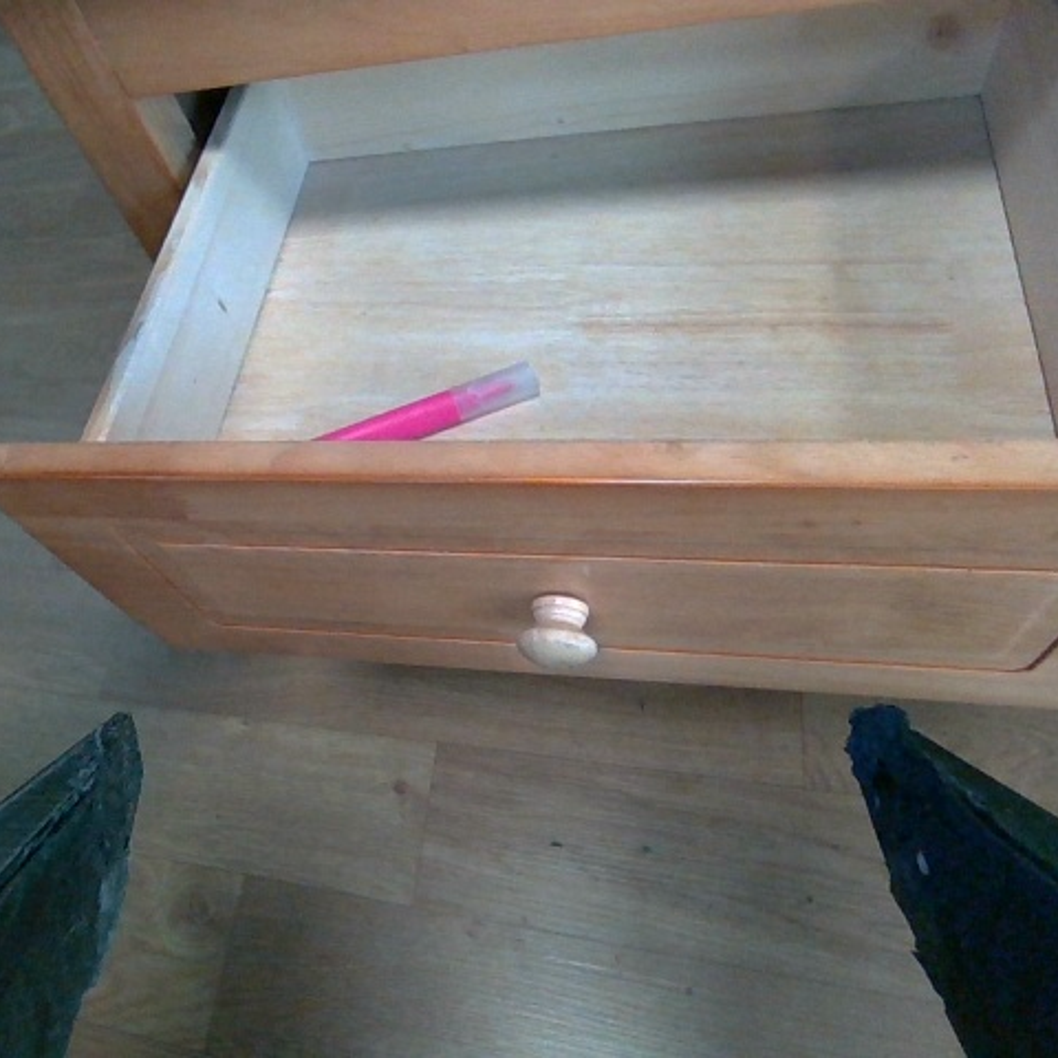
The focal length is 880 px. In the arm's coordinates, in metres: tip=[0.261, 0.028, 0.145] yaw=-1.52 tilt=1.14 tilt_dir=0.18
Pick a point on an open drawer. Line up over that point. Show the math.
Open drawer: pixel (543, 463)
Spot straight below the gripper: (642, 1052)
Error right in the picture ~ 0.004 m
Error up in the picture ~ 0.104 m
Picture right, in the arm's axes = (cos(yaw), sin(yaw)) = (cos(-1.52), sin(-1.52)) = (0.051, -0.999)
Picture up, in the arm's axes = (-sin(yaw), cos(yaw)) = (0.999, 0.051)
Move = error right * picture right + error up * picture up = 0.004 * (0.051, -0.999) + 0.104 * (0.999, 0.051) = (0.104, 0.001) m
Target = tip + move = (0.261, 0.028) + (0.104, 0.001) = (0.365, 0.029) m
Distance to move = sqrt(0.104**2 + 0.001**2) = 0.104 m
Already lined up (within 0.02 m)? 0.104 >= 0.02, so no
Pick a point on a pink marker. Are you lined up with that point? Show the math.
Pink marker: pixel (424, 411)
Spot straight below the gripper: (642, 1052)
Error right in the picture ~ -0.048 m
Error up in the picture ~ 0.211 m
Picture right, in the arm's axes = (cos(yaw), sin(yaw)) = (cos(-1.52), sin(-1.52)) = (0.051, -0.999)
Picture up, in the arm's axes = (-sin(yaw), cos(yaw)) = (0.999, 0.051)
Move = error right * picture right + error up * picture up = -0.048 * (0.051, -0.999) + 0.211 * (0.999, 0.051) = (0.208, 0.059) m
Target = tip + move = (0.261, 0.028) + (0.208, 0.059) = (0.469, 0.087) m
Distance to move = sqrt(0.208**2 + 0.059**2) = 0.216 m
Lined up (within 0.02 m)? 0.216 >= 0.02, so no
